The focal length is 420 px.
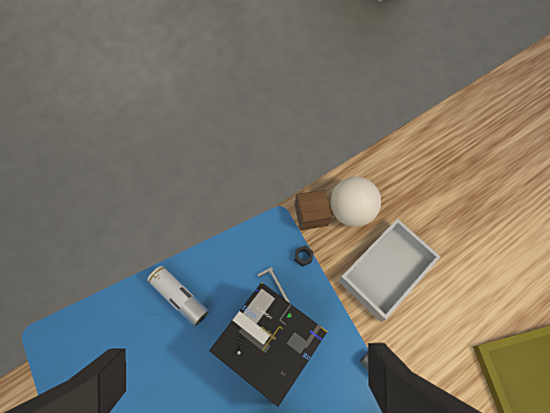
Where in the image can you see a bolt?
(240,343)

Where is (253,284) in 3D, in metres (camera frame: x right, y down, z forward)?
(-0.024, 0.084, 0.463)

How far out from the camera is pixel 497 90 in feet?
1.887

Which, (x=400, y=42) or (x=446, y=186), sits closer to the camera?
(x=446, y=186)

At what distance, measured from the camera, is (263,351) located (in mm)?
382

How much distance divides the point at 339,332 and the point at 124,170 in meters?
1.295

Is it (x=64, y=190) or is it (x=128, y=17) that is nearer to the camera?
(x=64, y=190)

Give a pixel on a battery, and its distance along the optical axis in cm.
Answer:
(177, 295), 43.5 cm

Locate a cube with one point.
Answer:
(312,210)

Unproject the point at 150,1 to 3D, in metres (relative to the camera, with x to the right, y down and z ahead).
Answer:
(-0.552, -0.912, 1.873)

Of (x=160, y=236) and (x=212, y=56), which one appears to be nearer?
(x=160, y=236)

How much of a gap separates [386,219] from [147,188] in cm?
119.3

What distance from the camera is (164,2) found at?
1.874 m

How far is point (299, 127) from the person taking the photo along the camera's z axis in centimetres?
164.9

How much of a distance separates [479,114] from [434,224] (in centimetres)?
18.3

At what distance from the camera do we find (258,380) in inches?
14.71

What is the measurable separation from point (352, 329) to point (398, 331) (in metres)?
0.050

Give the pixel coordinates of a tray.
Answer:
[389, 270]

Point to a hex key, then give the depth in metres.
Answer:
(276,281), 0.460 metres

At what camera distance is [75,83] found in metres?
1.692

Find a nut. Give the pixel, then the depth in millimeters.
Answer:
(308,251), 469 millimeters

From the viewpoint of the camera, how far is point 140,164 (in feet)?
5.141

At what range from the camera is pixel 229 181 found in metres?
1.551
